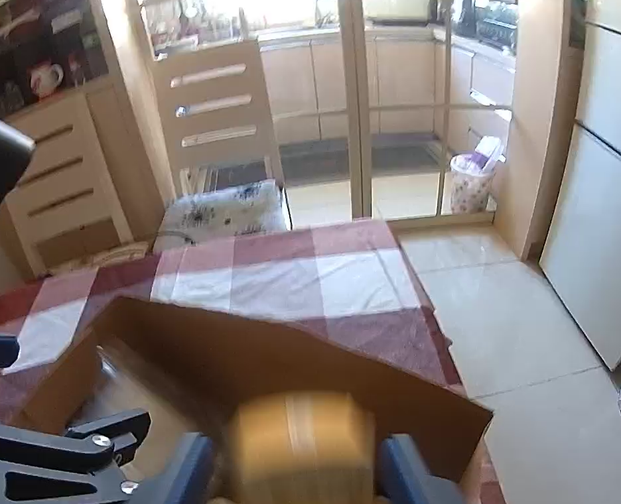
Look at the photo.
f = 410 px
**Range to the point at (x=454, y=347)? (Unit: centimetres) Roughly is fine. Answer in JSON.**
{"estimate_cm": 128}

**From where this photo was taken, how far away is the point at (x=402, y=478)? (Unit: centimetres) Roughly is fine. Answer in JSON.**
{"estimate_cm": 9}

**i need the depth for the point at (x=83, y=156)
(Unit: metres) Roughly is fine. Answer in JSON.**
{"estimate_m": 1.09}

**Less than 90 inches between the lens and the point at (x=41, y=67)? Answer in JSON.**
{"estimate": true}

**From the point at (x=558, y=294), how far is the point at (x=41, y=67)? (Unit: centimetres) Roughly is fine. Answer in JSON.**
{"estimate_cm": 198}

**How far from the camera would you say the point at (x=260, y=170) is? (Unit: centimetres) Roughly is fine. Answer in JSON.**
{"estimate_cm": 147}

